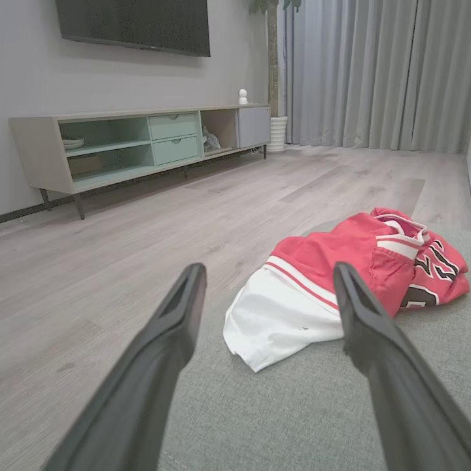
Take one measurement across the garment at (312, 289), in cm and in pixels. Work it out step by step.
True size ≈ 24.1 cm
Opposite edges: (225, 321), (445, 241)
Apparent size = sqrt((445 - 225)^2 + (321 - 241)^2) = 234 px
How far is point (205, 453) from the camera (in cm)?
20.7
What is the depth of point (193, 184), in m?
2.318
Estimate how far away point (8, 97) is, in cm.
154.7
